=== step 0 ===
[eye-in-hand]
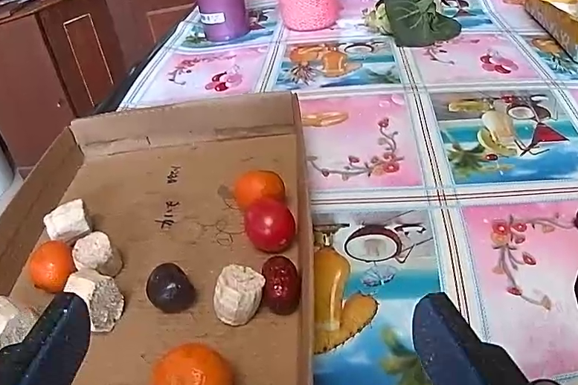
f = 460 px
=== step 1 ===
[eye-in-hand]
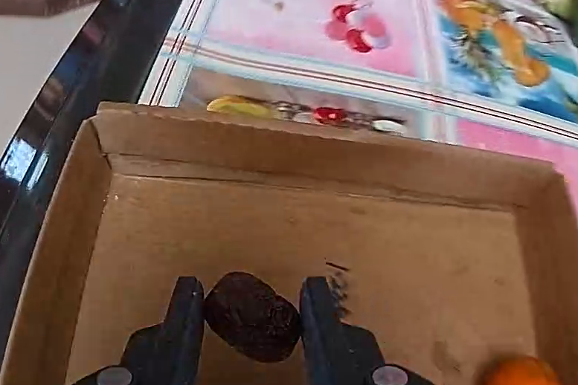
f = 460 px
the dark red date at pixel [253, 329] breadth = 28 mm
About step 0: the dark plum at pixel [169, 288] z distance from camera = 234 mm
